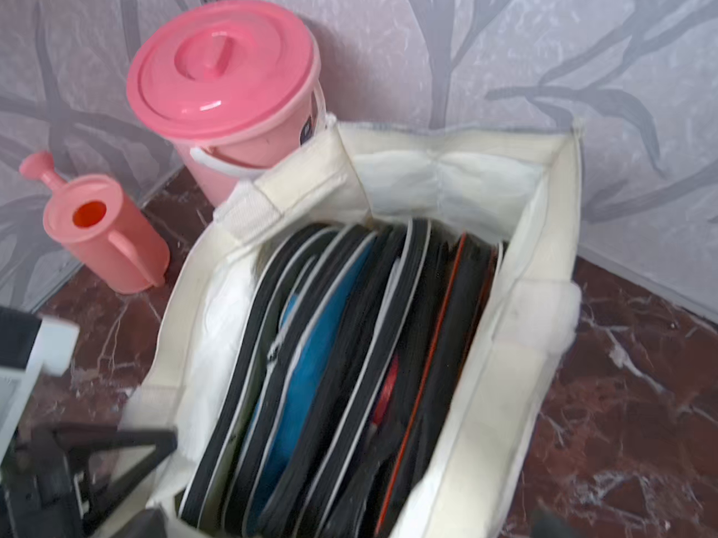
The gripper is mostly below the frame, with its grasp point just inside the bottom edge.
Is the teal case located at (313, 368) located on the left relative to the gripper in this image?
Yes

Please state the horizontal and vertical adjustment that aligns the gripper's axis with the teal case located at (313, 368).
Move 2.6 centimeters left and 7.9 centimeters down.

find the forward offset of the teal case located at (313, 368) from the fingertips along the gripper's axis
It's 17.8 centimeters.

